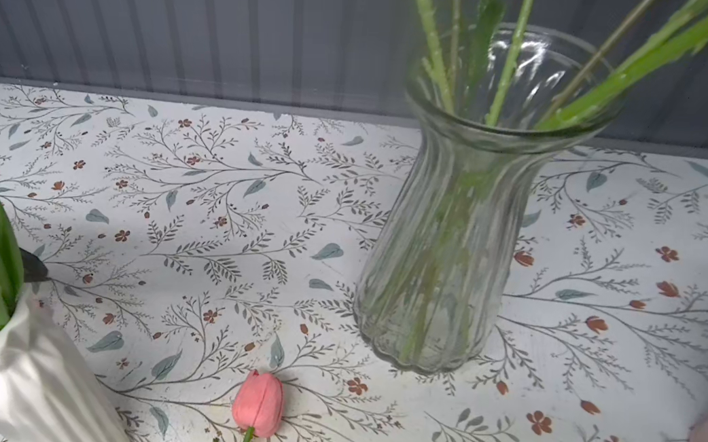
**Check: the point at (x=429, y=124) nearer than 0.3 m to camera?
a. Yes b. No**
a. Yes

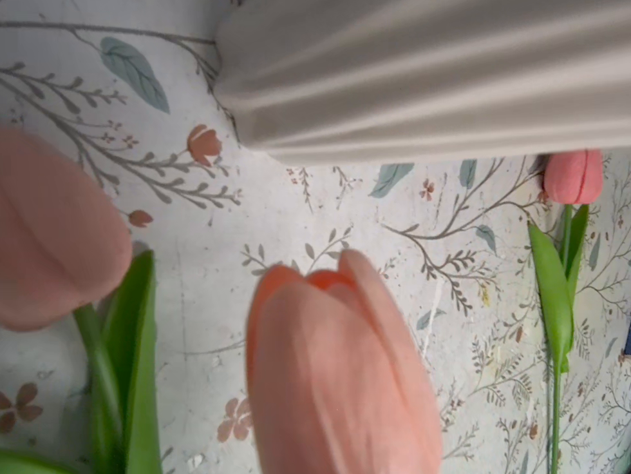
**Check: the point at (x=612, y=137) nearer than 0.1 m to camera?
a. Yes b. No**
a. Yes

